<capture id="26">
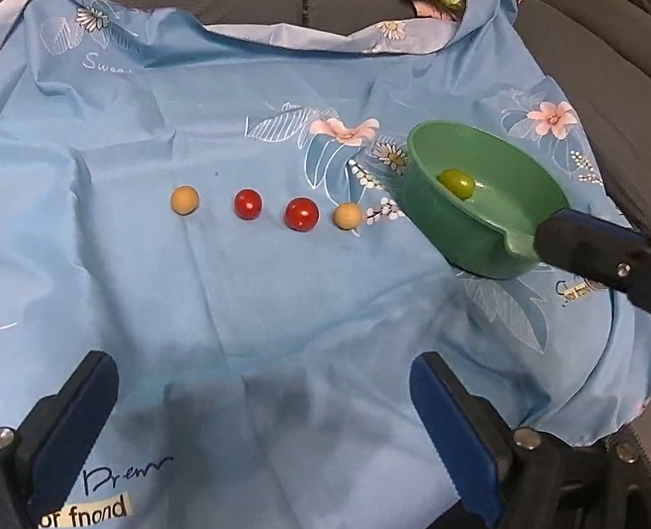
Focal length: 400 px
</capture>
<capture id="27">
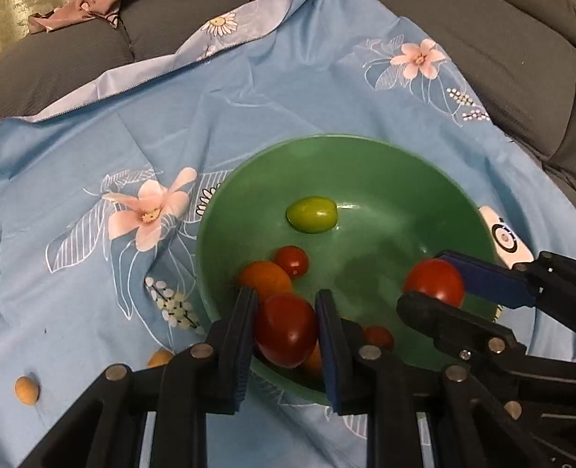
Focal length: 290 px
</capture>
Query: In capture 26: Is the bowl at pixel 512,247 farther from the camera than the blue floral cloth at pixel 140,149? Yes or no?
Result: No
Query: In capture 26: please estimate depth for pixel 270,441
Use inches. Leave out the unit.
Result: 8.5
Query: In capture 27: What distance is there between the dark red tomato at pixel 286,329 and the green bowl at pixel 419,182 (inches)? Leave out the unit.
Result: 7.3
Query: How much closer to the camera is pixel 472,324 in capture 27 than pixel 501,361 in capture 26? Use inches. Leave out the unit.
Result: 8.4
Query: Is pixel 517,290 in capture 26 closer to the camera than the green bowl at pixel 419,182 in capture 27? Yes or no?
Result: No
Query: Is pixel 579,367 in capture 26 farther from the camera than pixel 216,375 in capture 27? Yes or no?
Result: Yes
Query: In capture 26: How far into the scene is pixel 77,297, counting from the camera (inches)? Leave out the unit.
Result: 9.0
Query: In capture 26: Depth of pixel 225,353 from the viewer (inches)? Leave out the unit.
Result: 10.4
